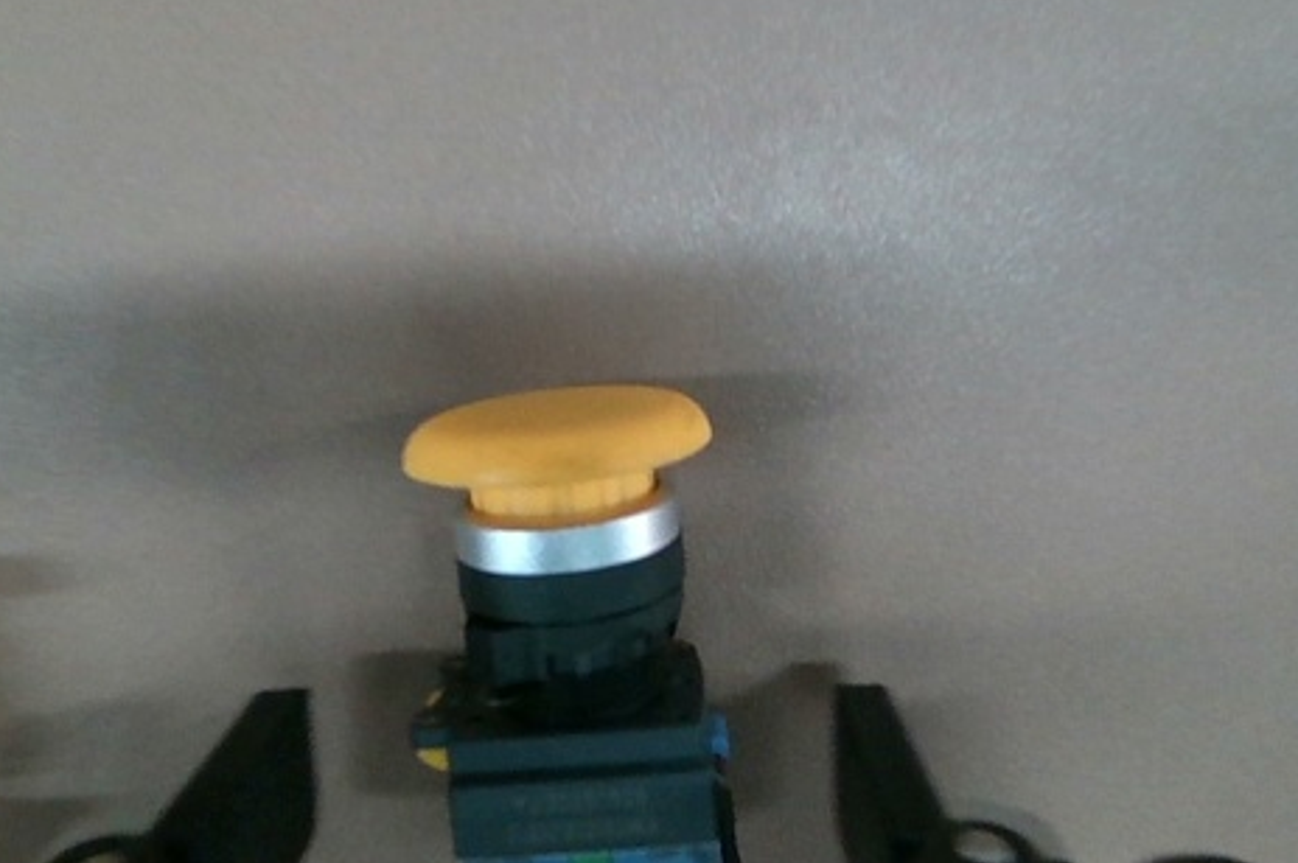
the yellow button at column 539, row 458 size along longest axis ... 0.039 m
